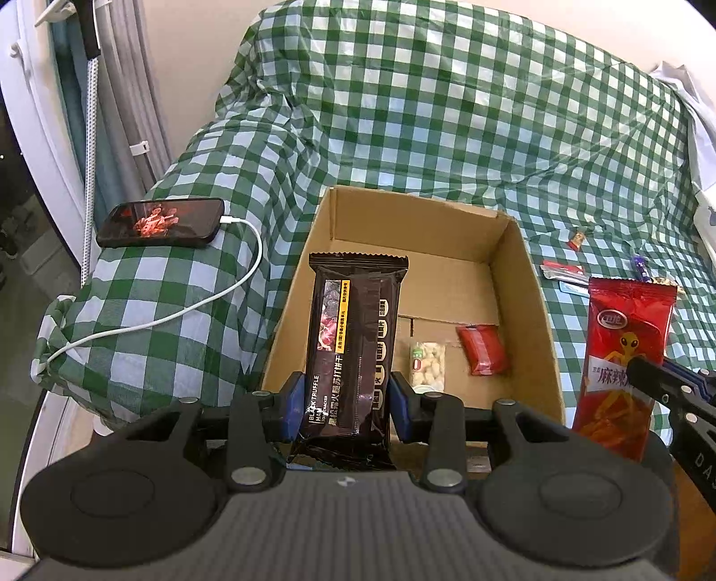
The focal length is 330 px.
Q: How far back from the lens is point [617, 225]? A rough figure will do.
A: The depth is 63 cm.
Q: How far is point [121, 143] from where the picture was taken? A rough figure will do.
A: The depth is 60 cm.
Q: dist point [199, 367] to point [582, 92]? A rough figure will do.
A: About 91 cm.
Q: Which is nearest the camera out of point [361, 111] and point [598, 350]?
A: Point [598, 350] is closest.
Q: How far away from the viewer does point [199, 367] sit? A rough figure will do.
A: Approximately 29 cm.
